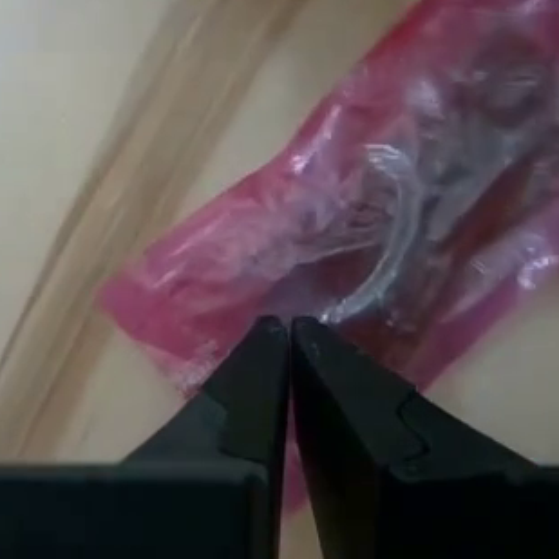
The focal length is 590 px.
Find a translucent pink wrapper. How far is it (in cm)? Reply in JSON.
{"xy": [489, 142], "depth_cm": 11.8}
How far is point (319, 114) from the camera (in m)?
0.123
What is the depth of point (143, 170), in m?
0.124
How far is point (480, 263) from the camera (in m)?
0.114
